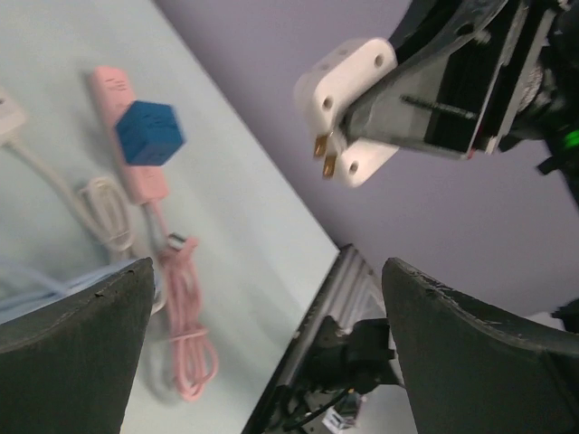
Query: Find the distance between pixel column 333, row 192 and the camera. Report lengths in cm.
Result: 81.1 cm
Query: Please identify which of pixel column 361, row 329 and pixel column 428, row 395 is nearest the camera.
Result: pixel column 428, row 395
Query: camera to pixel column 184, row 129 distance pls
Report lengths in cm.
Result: 63.1 cm
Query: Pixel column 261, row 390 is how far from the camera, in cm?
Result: 53.1 cm
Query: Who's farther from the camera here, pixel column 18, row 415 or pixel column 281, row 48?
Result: pixel column 281, row 48
